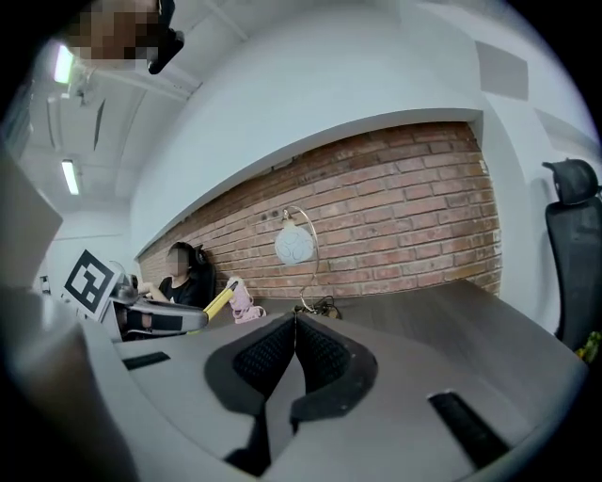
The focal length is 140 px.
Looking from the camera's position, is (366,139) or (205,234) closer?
(366,139)

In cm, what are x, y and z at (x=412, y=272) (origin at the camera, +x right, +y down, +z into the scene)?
(44.9, 11.9, 47.5)

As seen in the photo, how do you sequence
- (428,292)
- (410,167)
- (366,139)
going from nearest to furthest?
(428,292) < (410,167) < (366,139)

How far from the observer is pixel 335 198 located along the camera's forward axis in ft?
1.903

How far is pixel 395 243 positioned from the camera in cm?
49.8

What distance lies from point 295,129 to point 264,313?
0.760 metres

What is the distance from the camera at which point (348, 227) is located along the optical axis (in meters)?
0.569

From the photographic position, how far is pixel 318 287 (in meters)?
0.636

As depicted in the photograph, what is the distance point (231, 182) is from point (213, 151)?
251 millimetres

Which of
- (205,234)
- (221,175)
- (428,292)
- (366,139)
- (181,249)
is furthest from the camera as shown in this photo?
(205,234)

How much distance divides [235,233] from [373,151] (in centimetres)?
83.7

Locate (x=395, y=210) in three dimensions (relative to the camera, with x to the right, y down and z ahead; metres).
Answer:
(0.375, -0.127, 0.490)

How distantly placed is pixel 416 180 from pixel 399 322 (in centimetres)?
52.0

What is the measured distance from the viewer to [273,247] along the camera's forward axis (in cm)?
71.5

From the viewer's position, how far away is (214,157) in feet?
2.185

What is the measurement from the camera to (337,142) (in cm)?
54.8

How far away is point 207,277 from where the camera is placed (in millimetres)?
777

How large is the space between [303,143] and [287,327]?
24.09 inches

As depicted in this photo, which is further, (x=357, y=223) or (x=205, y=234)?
(x=205, y=234)

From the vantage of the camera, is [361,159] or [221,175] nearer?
[361,159]

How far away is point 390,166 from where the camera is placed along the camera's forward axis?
477mm

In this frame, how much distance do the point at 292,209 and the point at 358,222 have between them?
30.8 centimetres

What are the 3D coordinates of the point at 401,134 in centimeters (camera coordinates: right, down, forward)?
(42.9, -46.0, 43.8)
